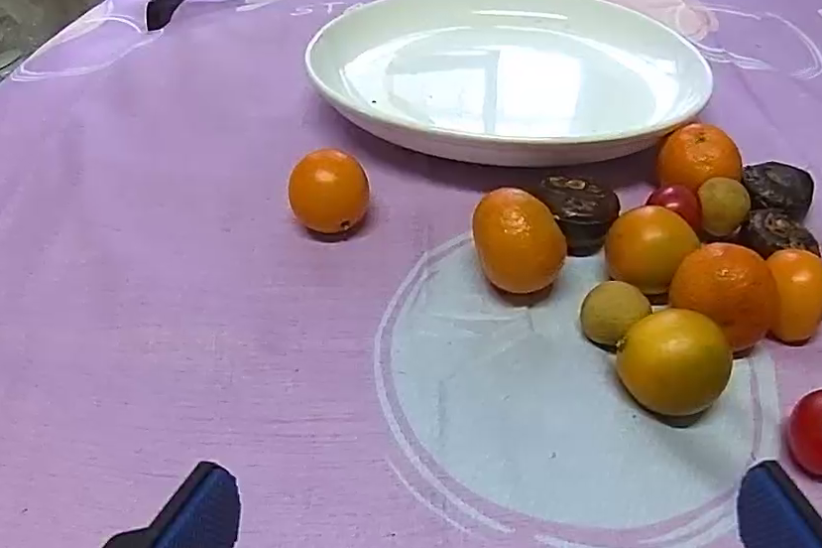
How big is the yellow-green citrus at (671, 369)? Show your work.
Actual size ≈ 3.8 cm
Edge pixels: (650, 412), (699, 313)
Size in pixels = sqrt((699 - 650)^2 + (412 - 313)^2) = 110 px
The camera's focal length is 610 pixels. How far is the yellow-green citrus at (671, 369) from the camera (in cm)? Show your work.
Distance = focal length * actual size / size in pixels = 610 * 3.8 / 110 = 21.1 cm
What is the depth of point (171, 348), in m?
0.226
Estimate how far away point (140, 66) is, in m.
0.411
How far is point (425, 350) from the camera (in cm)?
23.2
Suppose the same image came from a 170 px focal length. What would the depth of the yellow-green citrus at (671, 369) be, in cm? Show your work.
Distance = focal length * actual size / size in pixels = 170 * 3.8 / 110 = 5.9 cm
